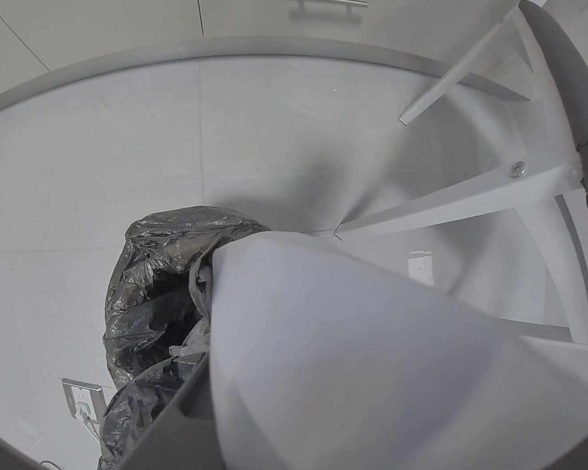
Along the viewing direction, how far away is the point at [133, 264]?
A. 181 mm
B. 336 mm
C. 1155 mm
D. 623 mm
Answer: A
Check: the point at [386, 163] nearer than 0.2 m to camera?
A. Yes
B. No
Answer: B
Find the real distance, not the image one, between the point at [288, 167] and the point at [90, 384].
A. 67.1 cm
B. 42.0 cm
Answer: A
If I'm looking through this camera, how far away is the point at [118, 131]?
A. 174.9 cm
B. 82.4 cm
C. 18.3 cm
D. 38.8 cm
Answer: D
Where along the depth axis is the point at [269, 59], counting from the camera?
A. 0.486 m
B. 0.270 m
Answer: A
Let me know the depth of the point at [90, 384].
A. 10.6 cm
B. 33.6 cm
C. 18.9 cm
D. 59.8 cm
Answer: B
